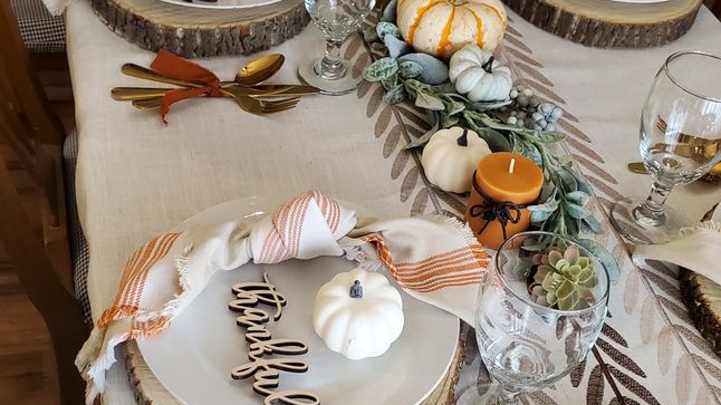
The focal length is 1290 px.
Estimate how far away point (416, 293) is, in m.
1.100
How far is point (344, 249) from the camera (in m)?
1.126
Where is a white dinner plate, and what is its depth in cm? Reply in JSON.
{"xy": [326, 374], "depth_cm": 103.3}
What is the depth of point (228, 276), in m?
1.096
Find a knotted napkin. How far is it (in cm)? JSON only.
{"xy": [279, 238], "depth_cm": 108.7}
